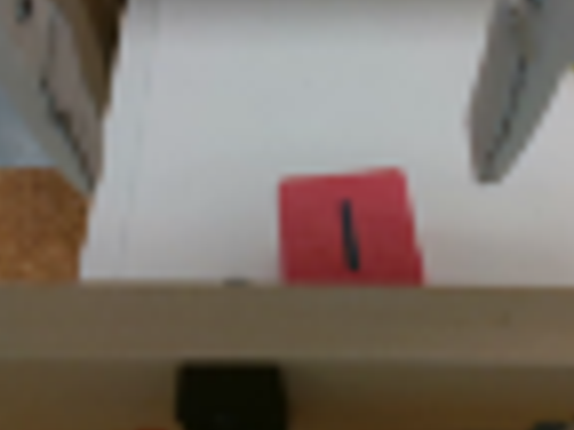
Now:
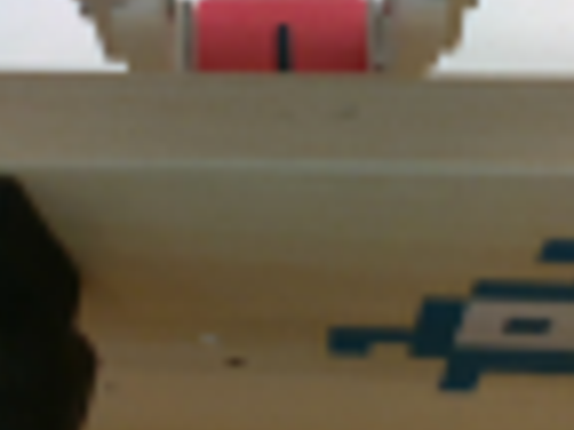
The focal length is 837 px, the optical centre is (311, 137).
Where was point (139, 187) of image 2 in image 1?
[359, 369]
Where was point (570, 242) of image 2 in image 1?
out of view
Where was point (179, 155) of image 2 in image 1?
[391, 352]
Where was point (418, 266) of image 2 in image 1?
[538, 406]
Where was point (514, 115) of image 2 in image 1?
out of view
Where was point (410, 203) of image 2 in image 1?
[544, 376]
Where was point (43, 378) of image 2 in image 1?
out of view
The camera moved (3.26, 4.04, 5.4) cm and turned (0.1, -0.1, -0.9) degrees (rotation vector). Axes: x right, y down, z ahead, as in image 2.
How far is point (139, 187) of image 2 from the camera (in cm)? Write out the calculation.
Same point in image 1: (359, 369)
Lens distortion: small
With the camera's turn undone = (359, 369) rotated by (-0.1, 0.1, 0.9) degrees = (357, 371)
Shift in x = 357 - 139 = 218 px
Pixels from centre = 357 - 311 = 46 px
Depth = (focal length * move right - pixels from centre * move ahead) / shift = (837 * 3.26 - 46 * 5.4) / 218 = (2728.62 - 248.4) / 218 = 2480.22 / 218 = 11.4 cm
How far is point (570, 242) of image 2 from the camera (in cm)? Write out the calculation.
Same point in image 1: out of view, so can't triangulate
Estimated depth ≈ 12.4 cm
